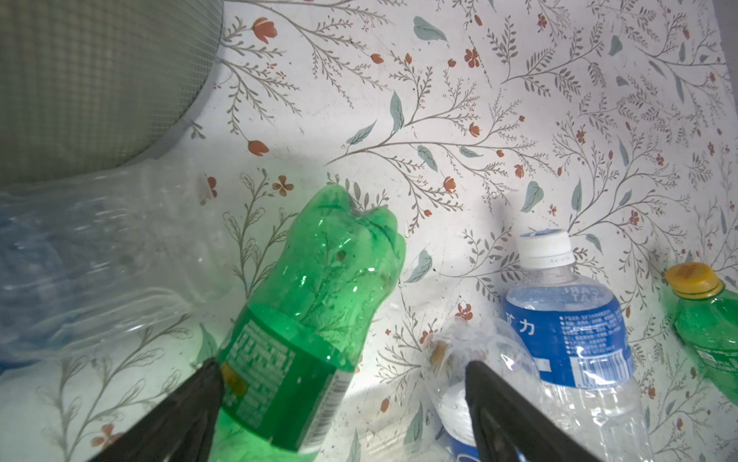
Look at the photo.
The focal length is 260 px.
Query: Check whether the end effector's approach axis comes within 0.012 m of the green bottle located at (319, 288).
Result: No.
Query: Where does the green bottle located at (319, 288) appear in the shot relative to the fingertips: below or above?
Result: Above.
